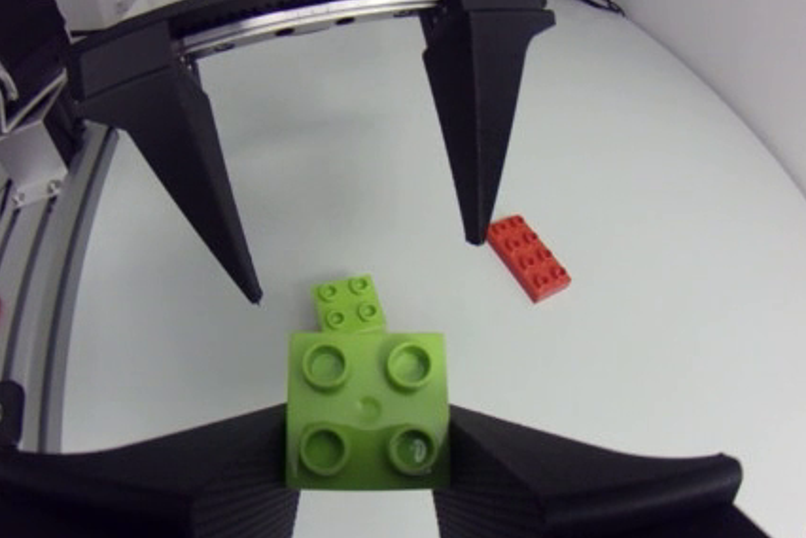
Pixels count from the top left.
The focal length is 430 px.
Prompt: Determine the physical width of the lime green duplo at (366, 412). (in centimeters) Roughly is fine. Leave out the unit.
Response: 3

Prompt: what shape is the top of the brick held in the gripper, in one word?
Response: square

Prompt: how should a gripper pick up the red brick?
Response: pinch it across its long sides

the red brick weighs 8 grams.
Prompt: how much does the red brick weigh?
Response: 8 grams

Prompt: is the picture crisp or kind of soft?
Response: it's a bit soft and grainy, especially toward the background.

